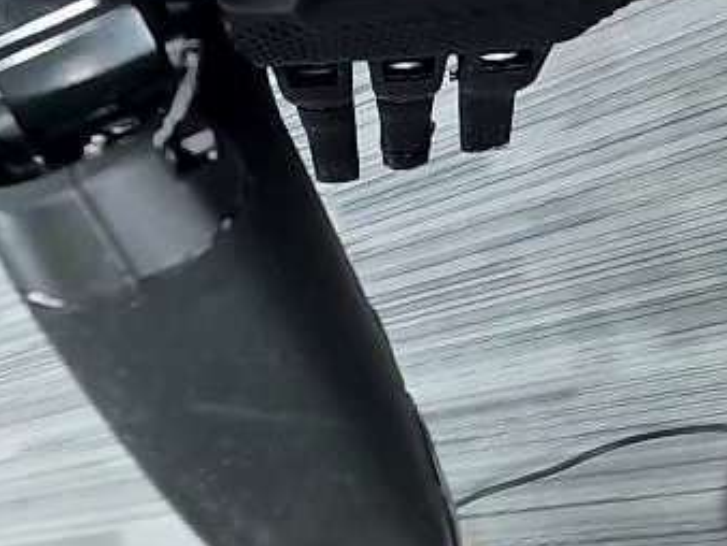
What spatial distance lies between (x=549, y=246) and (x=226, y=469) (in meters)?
0.575

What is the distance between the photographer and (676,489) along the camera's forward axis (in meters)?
0.609

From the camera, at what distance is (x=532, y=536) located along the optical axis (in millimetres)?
655

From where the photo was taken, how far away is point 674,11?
566 millimetres

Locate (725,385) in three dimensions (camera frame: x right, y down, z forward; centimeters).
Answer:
(30.9, 9.5, 58.1)

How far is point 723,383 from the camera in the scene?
58.1 cm

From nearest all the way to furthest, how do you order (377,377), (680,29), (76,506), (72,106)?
(72,106) < (377,377) < (680,29) < (76,506)

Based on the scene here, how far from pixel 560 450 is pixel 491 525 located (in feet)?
0.351

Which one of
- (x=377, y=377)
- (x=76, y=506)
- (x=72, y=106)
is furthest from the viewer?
(x=76, y=506)

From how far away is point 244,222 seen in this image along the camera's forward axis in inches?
2.48

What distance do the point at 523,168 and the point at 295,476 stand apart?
579 mm

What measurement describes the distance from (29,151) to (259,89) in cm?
2.3

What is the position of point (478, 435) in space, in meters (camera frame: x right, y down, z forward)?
(0.111, 0.156, 0.652)

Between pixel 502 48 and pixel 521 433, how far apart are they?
614 millimetres

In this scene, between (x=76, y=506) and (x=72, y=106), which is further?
(x=76, y=506)

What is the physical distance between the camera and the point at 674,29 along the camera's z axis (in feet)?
1.859

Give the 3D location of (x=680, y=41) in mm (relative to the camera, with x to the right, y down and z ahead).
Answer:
(274, -201, 565)

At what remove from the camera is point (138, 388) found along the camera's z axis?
0.069m

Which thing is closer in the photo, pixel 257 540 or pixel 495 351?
pixel 257 540

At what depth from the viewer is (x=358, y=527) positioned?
0.360 feet

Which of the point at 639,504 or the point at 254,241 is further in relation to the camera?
the point at 639,504

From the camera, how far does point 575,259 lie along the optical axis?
0.610 m

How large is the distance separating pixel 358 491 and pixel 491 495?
0.600 meters
